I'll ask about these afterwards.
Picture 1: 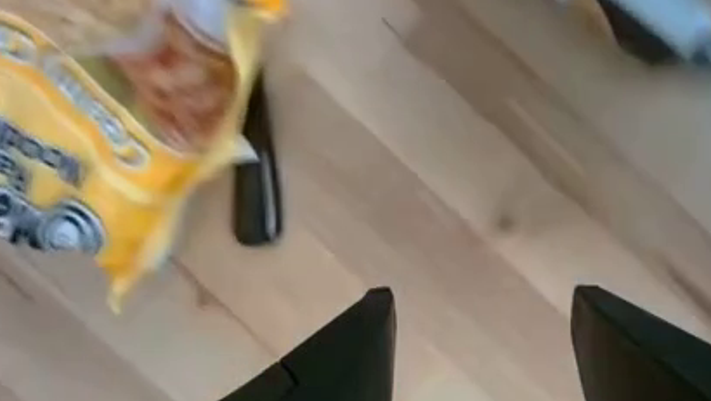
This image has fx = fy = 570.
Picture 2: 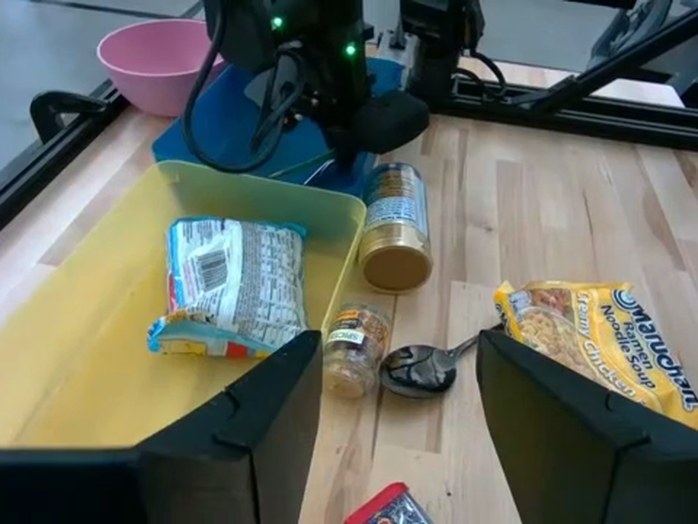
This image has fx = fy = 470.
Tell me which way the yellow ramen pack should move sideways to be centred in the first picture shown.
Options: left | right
right
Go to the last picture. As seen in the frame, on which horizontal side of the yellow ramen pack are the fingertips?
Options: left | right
left
